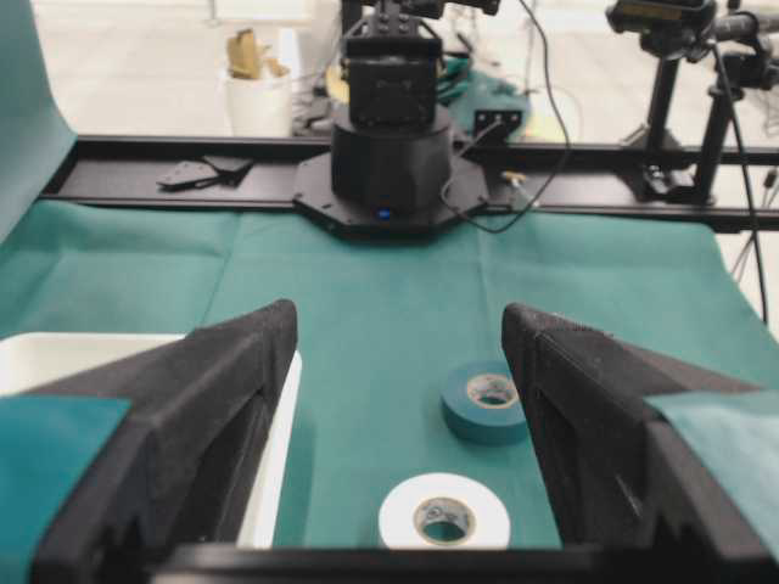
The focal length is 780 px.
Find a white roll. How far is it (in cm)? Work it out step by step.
Pixel: (436, 510)
Opposite edges: (380, 511), (506, 511)
Apparent size = 506 - 380 = 126 px
Physical size ≈ 7.4 cm
Depth = focal length × physical size / apparent size = 780 × 7.4 / 126 = 45.8 cm
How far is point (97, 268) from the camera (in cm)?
71.6
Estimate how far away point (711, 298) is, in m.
0.694
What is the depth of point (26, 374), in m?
0.551
